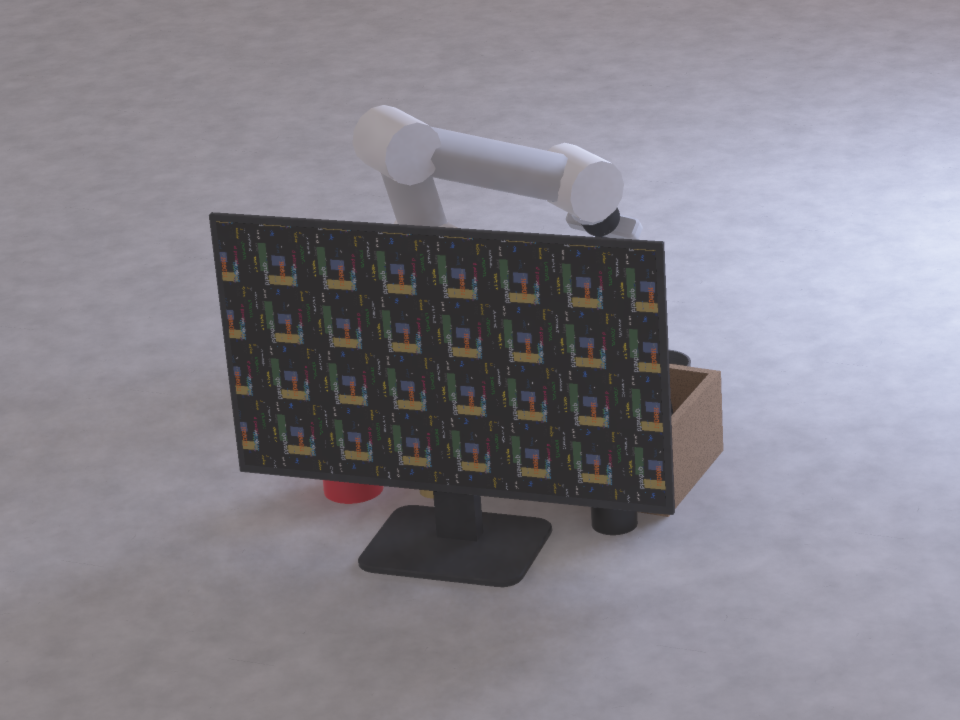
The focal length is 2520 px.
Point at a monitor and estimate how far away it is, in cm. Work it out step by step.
Pixel: (449, 376)
Opposite edges: (428, 578), (450, 228)
Apparent size = sqrt((450 - 428)**2 + (578 - 228)**2) = 351 px
Real size ~ 45.2 cm
Depth = focal length * real size / apparent size = 2520 * 45.2 / 351 = 324.5 cm
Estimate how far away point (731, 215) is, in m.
4.208
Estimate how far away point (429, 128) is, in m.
3.535
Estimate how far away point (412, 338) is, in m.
3.120
